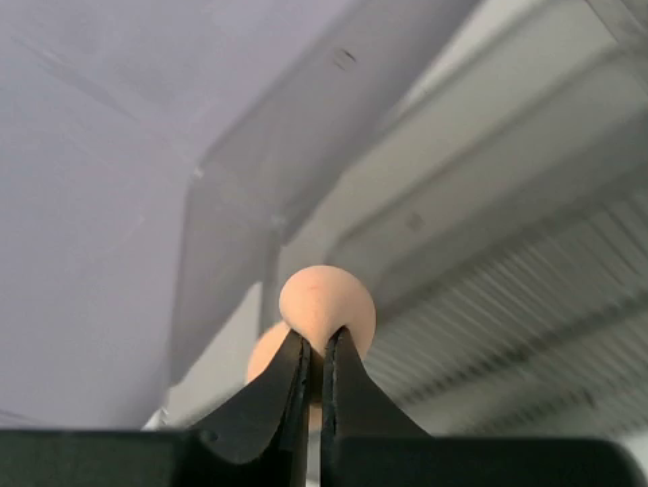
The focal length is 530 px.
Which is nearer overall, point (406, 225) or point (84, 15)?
point (406, 225)

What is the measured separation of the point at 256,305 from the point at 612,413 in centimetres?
20.3

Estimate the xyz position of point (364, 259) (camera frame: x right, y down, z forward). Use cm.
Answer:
(2.9, 1.2, 37.4)

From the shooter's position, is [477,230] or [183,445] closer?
[183,445]

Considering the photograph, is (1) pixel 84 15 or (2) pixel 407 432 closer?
(2) pixel 407 432

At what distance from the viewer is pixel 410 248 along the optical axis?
35.8cm

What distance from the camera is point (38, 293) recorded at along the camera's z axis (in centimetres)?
55.4

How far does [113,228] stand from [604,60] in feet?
1.501

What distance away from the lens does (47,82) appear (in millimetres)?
470

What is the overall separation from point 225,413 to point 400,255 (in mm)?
284

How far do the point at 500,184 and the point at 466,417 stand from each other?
0.516 feet

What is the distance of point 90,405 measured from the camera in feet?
2.100

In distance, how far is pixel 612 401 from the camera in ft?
0.675

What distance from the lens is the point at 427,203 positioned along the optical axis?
13.63 inches

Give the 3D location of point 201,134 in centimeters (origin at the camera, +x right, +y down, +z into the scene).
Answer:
(-11.9, -10.5, 52.6)

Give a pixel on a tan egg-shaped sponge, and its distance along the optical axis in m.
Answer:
(329, 304), 0.146 m

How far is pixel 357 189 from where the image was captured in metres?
0.363

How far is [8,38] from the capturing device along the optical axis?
447 mm
